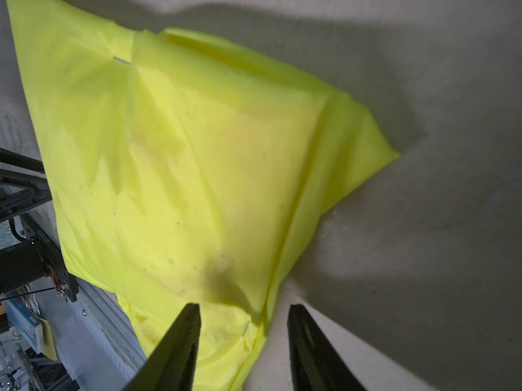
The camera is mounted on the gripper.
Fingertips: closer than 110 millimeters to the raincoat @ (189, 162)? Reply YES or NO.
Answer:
YES
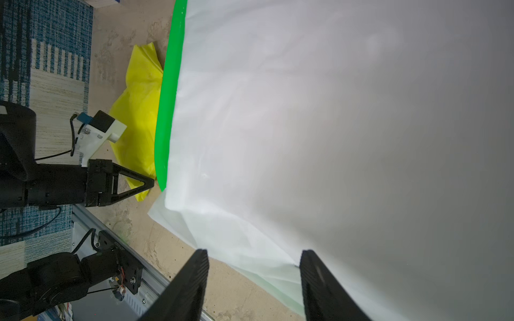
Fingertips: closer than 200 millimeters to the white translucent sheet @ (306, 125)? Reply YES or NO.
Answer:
YES
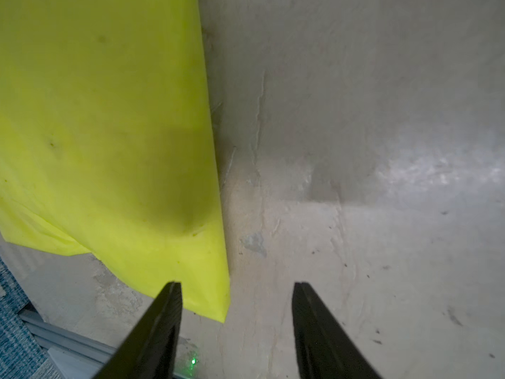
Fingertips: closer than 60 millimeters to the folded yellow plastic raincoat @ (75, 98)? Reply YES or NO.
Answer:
NO
